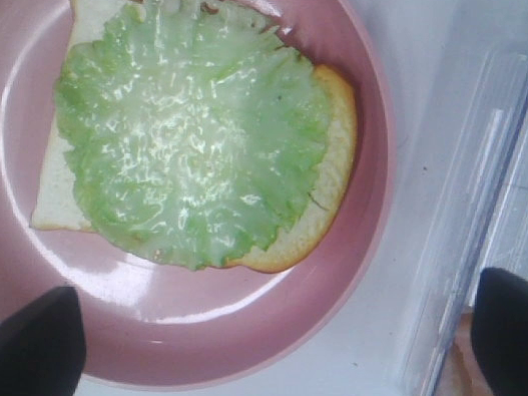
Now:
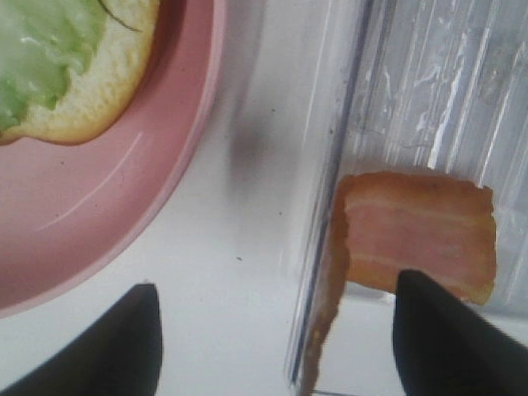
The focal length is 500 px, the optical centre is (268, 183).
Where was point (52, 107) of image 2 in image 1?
[265, 250]
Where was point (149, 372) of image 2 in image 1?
on the gripper
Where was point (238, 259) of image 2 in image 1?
[355, 364]
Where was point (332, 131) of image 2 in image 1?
[434, 279]
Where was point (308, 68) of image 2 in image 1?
[421, 236]
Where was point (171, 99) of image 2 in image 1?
[335, 250]
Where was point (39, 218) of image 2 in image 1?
[226, 316]
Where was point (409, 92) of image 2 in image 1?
[491, 259]
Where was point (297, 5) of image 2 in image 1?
[418, 196]
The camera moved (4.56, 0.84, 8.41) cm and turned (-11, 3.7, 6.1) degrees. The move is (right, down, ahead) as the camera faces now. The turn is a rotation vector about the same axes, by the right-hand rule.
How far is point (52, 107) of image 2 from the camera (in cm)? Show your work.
In image 1: (265, 250)
Lens distortion: small
With the camera's turn undone = (265, 250) rotated by (11, -3.7, -6.1) degrees = (235, 155)
Parallax in x = 235 - 52 = 183 px
Pixels from centre = 235 - 268 = -33 px
Depth = (focal length * move right - pixels from centre * move ahead) / parallax = (500 * 4.56 - (-33) * 8.41) / 183 = (2280 - (-277.53)) / 183 = 2557.53 / 183 = 14.0 cm
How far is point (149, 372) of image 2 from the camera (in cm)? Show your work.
In image 1: it moves with the camera, so can't triangulate
Depth ≈ 10.9 cm
